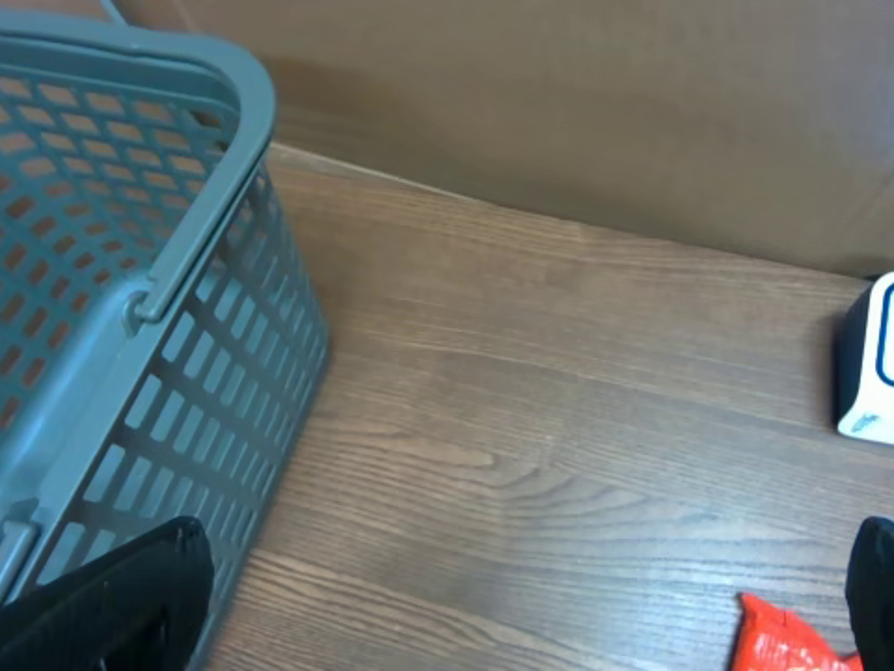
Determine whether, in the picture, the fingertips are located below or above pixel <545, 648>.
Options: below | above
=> above
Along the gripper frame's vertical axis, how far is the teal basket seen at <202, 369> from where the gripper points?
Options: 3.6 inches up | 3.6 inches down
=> 3.6 inches down
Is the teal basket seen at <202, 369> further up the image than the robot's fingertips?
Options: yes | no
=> yes
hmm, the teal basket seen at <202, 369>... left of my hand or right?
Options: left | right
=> left
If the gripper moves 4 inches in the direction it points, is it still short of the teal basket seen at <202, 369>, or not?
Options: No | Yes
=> Yes
